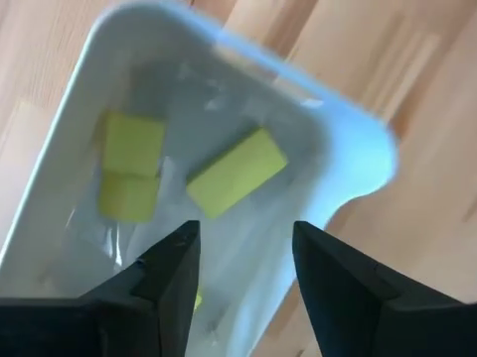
From the image, the width of the oblong yellow-green block near [128, 191] is estimated at 3cm.
The oblong yellow-green block near [128, 191] sits 18cm from the camera.
